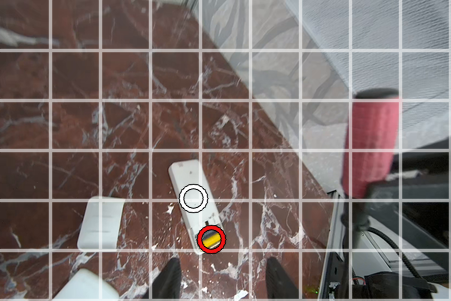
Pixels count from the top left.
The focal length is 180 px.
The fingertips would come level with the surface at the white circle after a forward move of 16.2 cm.
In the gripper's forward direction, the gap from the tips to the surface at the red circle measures 13.3 cm.
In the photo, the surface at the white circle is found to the left of the gripper.
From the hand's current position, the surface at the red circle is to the left.
